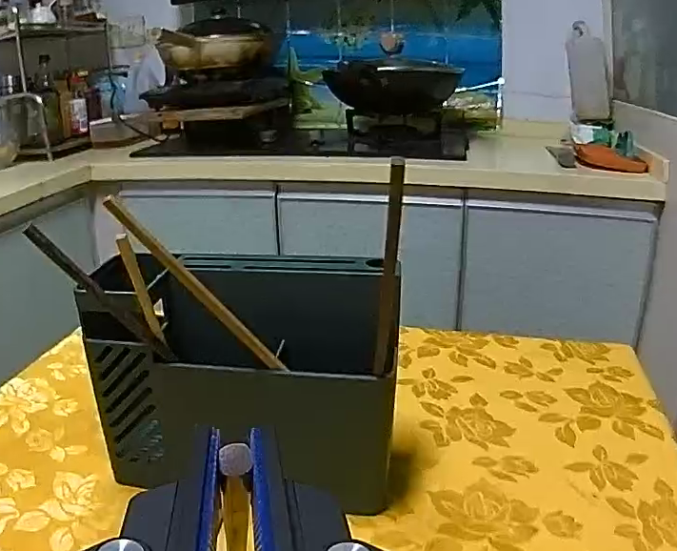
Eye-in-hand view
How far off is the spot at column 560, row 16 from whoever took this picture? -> 1383 millimeters
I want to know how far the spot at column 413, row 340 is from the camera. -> 637 millimeters
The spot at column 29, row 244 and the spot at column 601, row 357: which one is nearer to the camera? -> the spot at column 601, row 357
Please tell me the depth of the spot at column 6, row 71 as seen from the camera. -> 1345 millimeters
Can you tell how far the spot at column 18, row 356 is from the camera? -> 1023 millimeters
